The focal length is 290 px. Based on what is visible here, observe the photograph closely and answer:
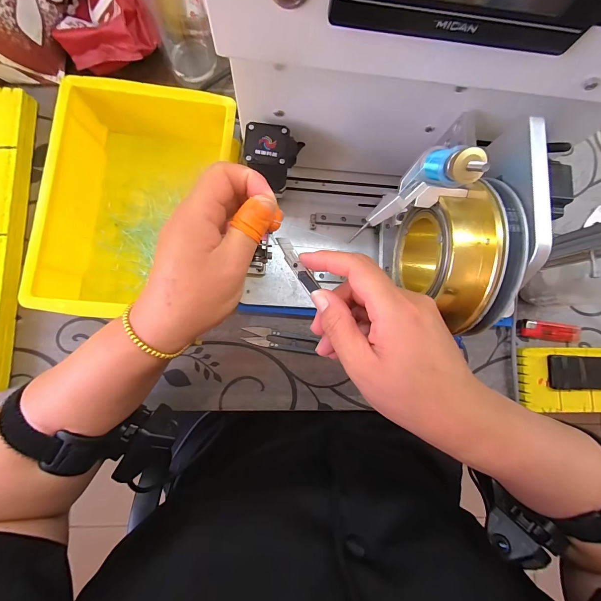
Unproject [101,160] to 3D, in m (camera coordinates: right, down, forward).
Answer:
(-0.244, -0.172, 0.352)

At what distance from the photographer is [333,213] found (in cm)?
35.9

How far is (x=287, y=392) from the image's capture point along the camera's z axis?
36.0cm

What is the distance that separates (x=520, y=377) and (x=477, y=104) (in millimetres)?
322

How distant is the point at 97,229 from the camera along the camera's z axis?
0.35 metres

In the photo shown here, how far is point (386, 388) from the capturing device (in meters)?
0.18

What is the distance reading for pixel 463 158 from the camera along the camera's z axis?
18.4cm

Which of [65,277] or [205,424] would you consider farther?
[205,424]

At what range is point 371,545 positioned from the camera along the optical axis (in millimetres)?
196

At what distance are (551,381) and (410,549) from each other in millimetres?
306

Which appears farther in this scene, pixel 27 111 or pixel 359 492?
pixel 27 111

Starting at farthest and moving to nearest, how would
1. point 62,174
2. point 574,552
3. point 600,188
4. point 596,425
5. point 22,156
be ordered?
point 596,425 → point 600,188 → point 22,156 → point 62,174 → point 574,552

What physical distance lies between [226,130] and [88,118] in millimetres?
167

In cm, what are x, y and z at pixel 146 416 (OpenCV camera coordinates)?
(-13.1, 9.7, 25.3)

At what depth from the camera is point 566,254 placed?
27.0cm

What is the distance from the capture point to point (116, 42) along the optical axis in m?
0.32

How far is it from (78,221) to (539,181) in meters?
0.42

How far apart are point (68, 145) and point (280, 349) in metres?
0.32

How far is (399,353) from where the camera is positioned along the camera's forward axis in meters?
0.17

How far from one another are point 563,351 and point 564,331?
0.03 metres

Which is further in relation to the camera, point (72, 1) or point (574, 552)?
point (72, 1)

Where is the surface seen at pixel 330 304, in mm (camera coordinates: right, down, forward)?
(20, 2, 200)

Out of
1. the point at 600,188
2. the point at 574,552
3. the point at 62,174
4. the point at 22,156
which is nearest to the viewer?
the point at 574,552
